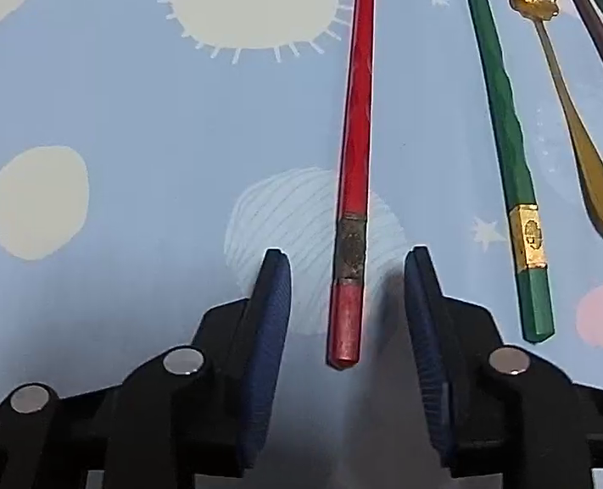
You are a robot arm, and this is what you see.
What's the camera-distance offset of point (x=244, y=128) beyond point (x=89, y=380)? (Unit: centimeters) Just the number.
2.7
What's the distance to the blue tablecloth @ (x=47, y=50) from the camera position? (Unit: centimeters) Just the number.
15.1
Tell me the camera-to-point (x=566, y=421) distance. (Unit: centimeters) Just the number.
6.6
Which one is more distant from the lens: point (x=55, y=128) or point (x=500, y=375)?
point (x=55, y=128)
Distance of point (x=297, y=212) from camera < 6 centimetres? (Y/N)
N
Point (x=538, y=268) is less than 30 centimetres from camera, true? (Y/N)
Y
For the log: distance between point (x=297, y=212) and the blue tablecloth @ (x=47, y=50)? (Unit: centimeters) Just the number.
10.0
